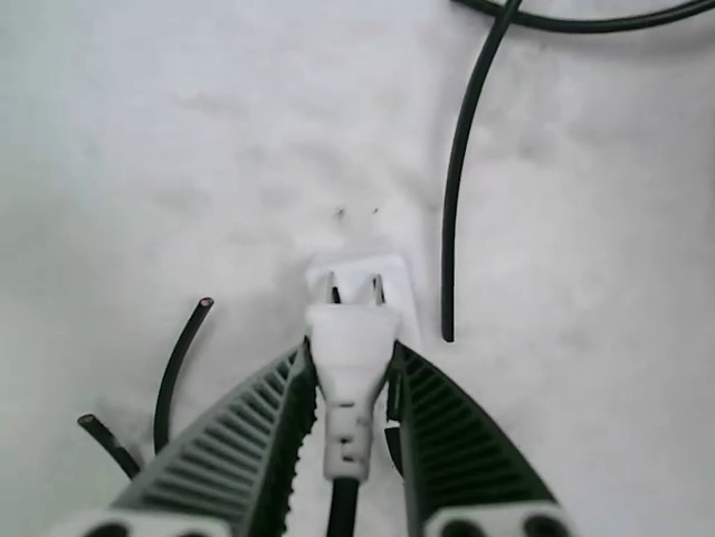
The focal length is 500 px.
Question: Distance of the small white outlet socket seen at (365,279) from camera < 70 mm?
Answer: Nope.

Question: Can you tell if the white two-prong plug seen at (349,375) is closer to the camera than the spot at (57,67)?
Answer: Yep.

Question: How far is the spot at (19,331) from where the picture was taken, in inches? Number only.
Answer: 7

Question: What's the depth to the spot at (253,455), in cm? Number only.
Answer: 9

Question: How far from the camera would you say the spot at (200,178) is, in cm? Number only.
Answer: 15

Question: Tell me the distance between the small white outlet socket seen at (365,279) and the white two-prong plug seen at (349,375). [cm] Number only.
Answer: 4

